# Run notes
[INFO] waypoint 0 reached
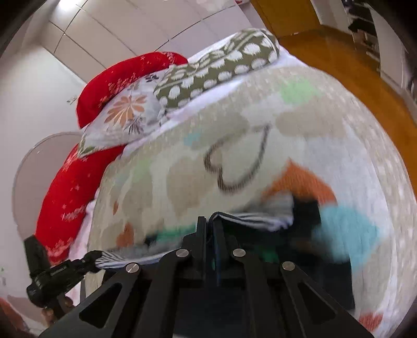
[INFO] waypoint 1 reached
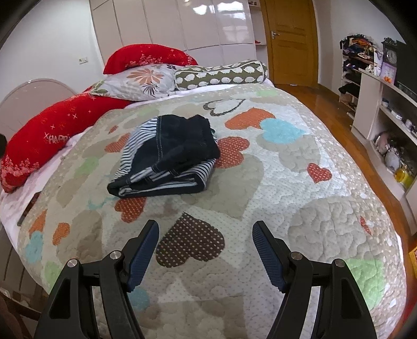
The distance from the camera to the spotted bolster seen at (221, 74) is 61.2 centimeters.
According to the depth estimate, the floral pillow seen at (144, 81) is 64.2 centimeters from the camera.
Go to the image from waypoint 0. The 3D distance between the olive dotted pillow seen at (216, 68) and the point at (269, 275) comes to 44.9 centimeters.
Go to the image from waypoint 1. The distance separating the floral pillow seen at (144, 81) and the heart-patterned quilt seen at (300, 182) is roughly 74.8 centimeters.
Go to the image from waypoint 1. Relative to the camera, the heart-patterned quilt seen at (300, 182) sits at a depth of 20.7 centimeters.
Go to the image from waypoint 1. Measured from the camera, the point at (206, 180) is 22.8 centimeters away.
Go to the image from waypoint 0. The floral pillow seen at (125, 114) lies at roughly 50.3 centimeters from the camera.
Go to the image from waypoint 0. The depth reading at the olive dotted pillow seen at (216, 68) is 35.2 centimeters.
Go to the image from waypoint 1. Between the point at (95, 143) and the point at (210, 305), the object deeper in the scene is the point at (95, 143).
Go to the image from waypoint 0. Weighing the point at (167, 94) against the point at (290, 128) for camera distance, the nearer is the point at (290, 128).
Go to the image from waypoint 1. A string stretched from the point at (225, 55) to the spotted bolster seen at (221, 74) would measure 150.3 centimeters.
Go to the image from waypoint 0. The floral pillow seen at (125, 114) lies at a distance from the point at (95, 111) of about 19.3 centimeters.
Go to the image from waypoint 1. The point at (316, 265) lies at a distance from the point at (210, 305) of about 10.6 centimeters.
